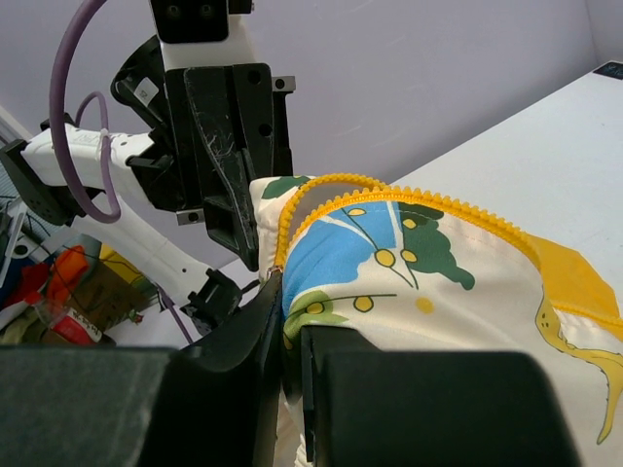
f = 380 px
1. Point to the printed fabric, then give the depth in millimetres.
380,243, 110mm
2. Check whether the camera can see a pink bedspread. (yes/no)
no
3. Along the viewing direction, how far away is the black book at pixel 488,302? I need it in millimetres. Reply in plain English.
This image doesn't seem to have a black book in it.
